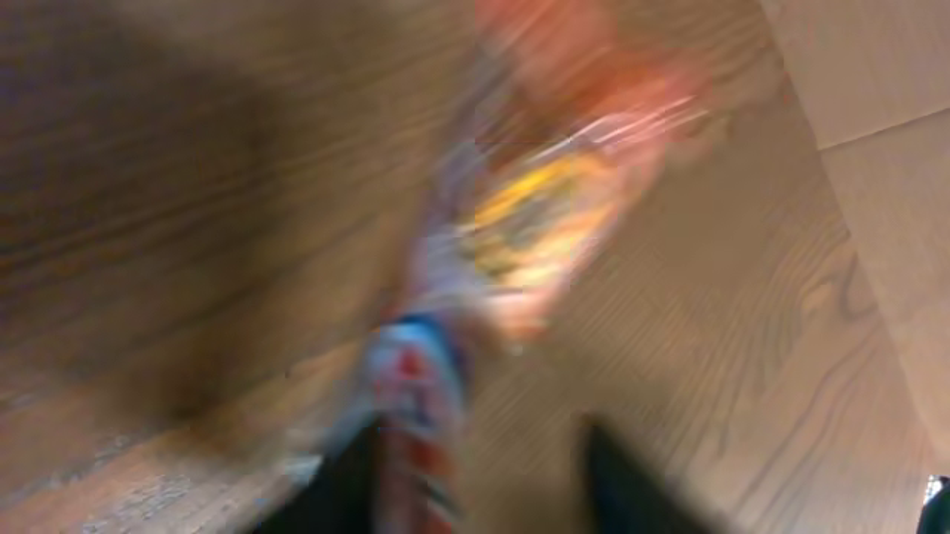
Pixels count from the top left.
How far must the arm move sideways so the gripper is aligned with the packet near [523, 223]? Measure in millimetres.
24 millimetres to the right
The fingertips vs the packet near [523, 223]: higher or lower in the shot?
lower
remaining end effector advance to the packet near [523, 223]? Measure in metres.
~0.163 metres
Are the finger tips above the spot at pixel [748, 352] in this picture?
no
